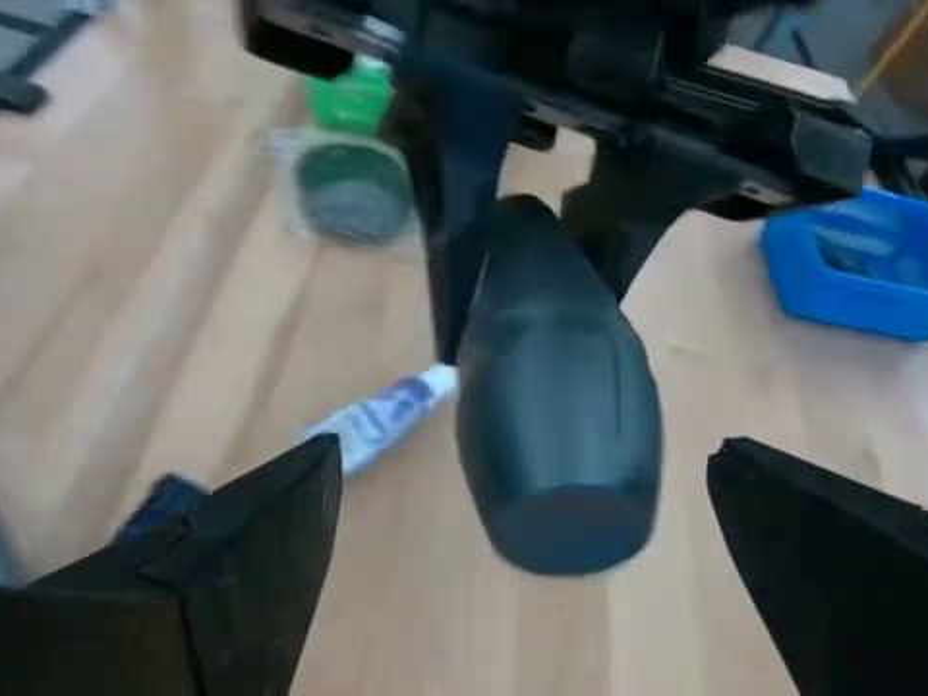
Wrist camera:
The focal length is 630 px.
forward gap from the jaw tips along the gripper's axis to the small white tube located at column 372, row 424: 19cm
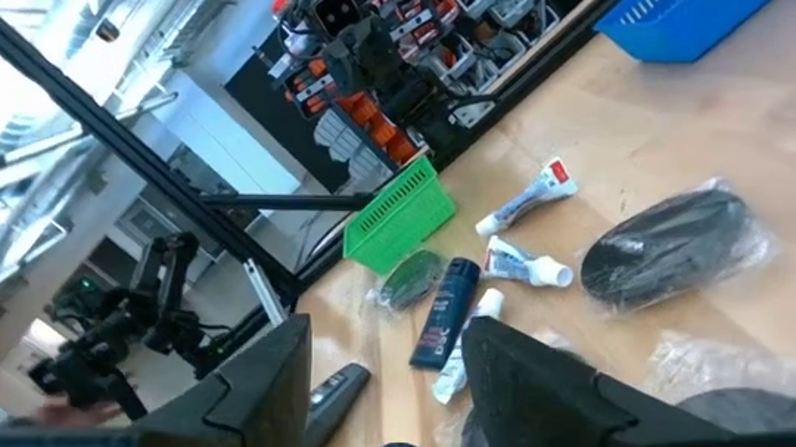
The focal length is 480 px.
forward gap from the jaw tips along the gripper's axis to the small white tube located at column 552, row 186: 32cm
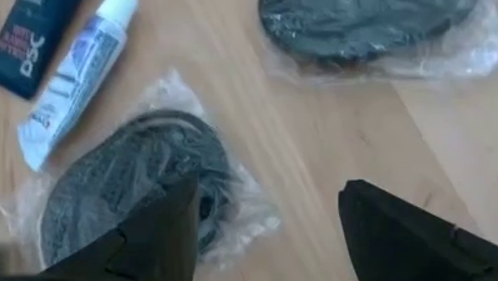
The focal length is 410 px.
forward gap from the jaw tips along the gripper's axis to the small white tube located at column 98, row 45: 11cm
